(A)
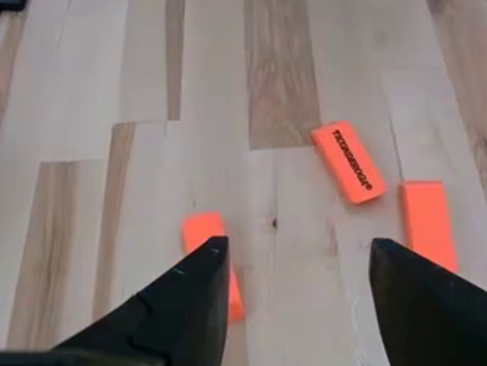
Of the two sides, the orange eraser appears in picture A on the right.
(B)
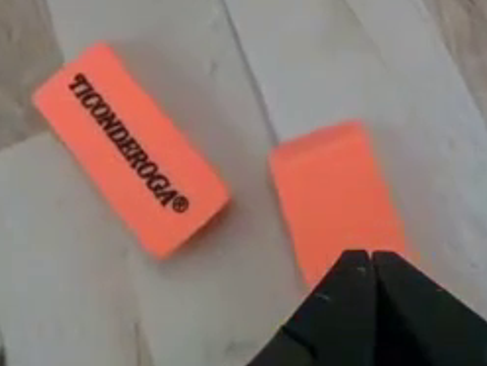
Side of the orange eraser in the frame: left.
